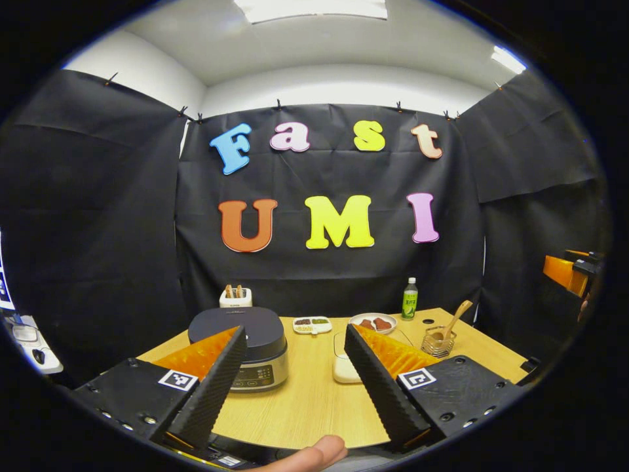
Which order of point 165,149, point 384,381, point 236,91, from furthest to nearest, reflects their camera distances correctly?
1. point 236,91
2. point 165,149
3. point 384,381

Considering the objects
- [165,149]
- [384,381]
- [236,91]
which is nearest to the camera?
[384,381]

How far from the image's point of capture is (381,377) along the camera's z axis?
0.252ft

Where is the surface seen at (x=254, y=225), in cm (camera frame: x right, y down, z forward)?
(-31.1, -6.4, 104.9)

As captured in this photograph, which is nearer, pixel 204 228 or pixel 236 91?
pixel 204 228

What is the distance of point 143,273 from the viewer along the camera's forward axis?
746mm

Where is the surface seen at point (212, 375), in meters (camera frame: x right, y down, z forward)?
(-0.049, 0.079, 0.071)

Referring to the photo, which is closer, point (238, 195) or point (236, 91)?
point (238, 195)

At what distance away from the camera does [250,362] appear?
302 millimetres

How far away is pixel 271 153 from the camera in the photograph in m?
1.07

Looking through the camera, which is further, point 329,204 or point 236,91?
point 236,91

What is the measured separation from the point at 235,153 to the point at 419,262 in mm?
1243

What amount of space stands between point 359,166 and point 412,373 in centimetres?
113.7

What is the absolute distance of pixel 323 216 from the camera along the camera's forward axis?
3.486 feet

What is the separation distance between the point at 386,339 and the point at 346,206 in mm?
991

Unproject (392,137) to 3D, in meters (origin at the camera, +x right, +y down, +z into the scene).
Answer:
(0.475, -0.669, 1.057)

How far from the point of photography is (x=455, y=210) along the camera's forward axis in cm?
98.6

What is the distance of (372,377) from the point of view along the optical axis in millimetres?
86

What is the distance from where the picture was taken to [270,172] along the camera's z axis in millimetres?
1072

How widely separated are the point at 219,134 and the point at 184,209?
1.891ft

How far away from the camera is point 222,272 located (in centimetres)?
100.0

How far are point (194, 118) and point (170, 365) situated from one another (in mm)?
1623

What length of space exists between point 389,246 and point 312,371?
0.78m
